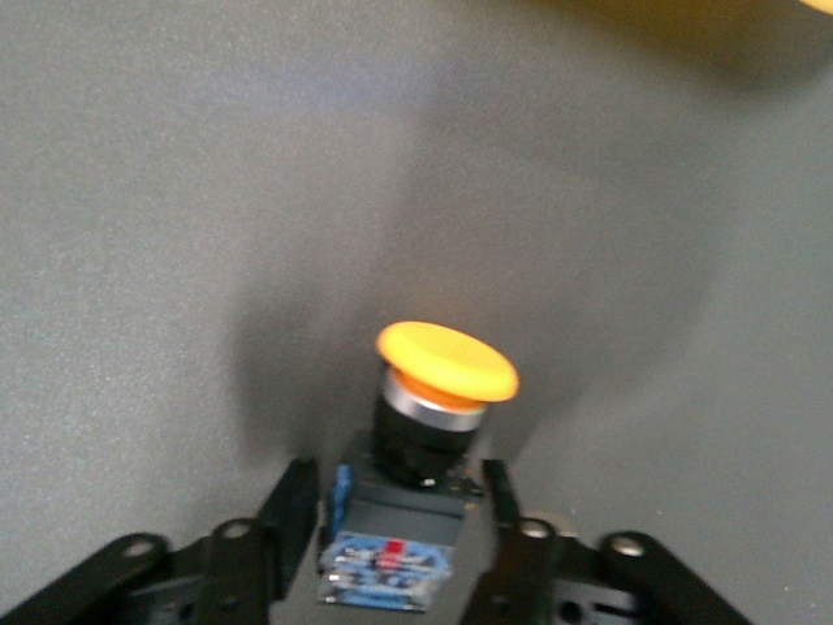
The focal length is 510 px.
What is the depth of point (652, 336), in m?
0.17
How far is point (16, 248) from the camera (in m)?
0.13
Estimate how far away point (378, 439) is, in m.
0.13
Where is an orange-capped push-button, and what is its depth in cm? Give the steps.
Pixel: (440, 363)
Edge pixels: (377, 338), (514, 395)
Apparent span = sqrt((514 - 377)^2 + (395 - 338)^2) = 148 px
True span: about 3.9 cm
Depth = focal length * true span / apparent span = 510 * 3.9 / 148 = 13.4 cm
